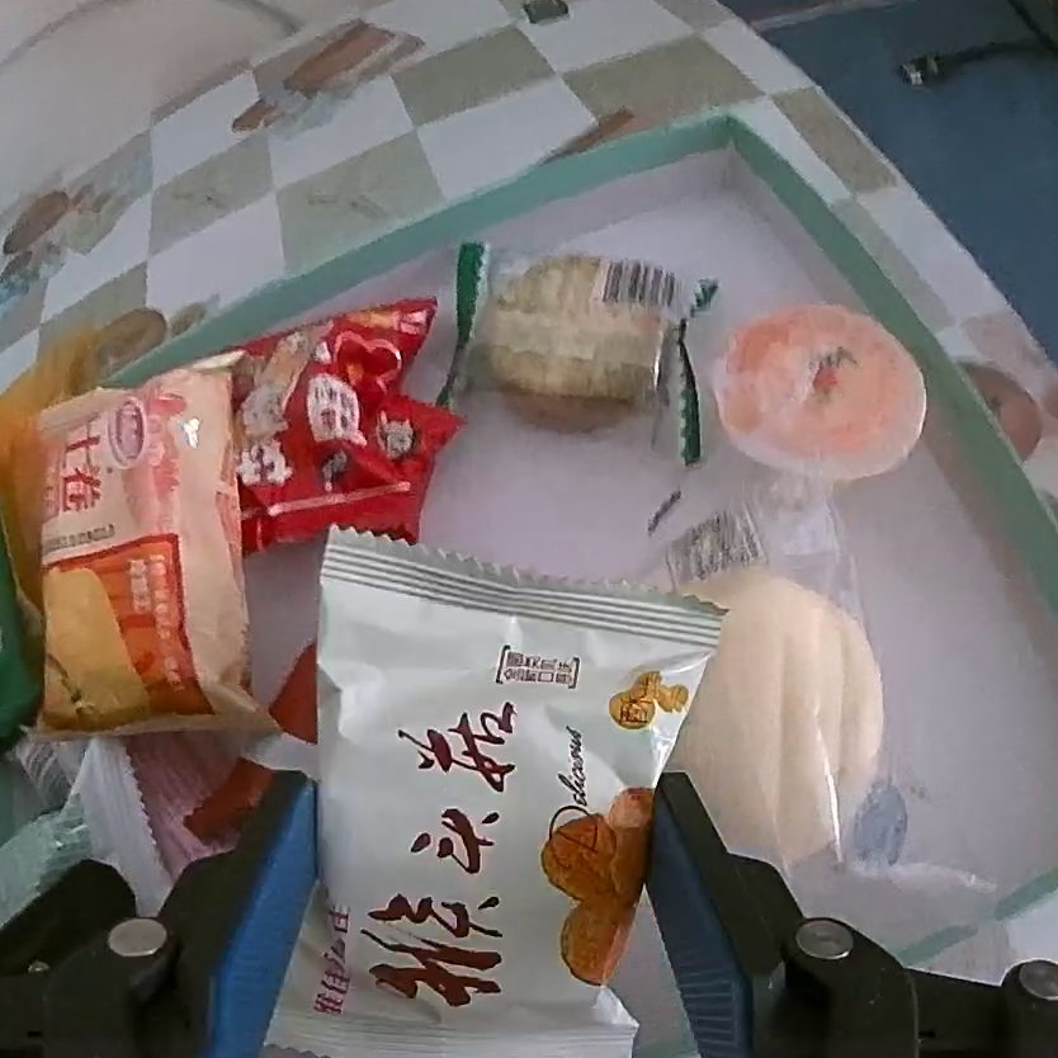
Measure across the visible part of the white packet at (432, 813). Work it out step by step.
Actual size ≈ 5.0 cm
Edges: (317, 791), (644, 854)
Size in pixels = √((644 − 317)² + (854 − 791)²) = 333 px
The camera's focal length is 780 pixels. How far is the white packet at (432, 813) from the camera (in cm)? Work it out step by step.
Distance = focal length × actual size / size in pixels = 780 × 5.0 / 333 = 11.7 cm
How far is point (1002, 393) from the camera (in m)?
0.180
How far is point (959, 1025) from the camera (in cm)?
6.3
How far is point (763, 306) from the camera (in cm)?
20.9
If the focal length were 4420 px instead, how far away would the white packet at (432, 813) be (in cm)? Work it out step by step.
Distance = focal length × actual size / size in pixels = 4420 × 5.0 / 333 = 66.4 cm
